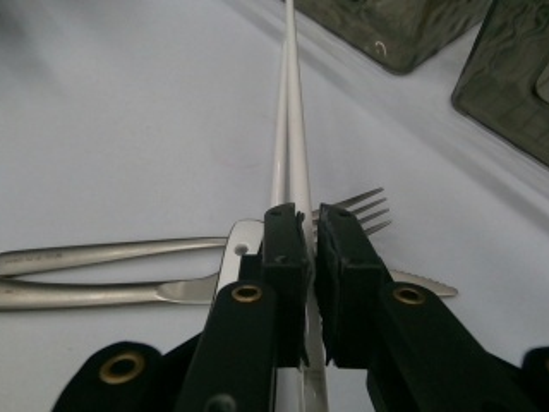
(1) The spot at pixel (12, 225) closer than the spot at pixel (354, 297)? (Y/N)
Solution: N
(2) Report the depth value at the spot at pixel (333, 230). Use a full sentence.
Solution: In camera coordinates, the spot at pixel (333, 230) has a depth of 87 mm.
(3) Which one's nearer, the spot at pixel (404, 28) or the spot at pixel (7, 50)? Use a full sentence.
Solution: Of the spot at pixel (404, 28) and the spot at pixel (7, 50), the one in front from the camera's view is the spot at pixel (404, 28).
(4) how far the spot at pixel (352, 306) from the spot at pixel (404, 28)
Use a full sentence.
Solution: The 3D distance between the spot at pixel (352, 306) and the spot at pixel (404, 28) comes to 180 mm.
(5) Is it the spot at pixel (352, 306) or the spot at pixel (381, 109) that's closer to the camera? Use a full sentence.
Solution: Comparing how far the spot at pixel (352, 306) and the spot at pixel (381, 109) are from the camera, the nearer is the spot at pixel (352, 306).
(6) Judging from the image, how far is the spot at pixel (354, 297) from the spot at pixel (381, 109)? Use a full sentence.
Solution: The spot at pixel (381, 109) lies at a distance from the spot at pixel (354, 297) of about 165 mm.
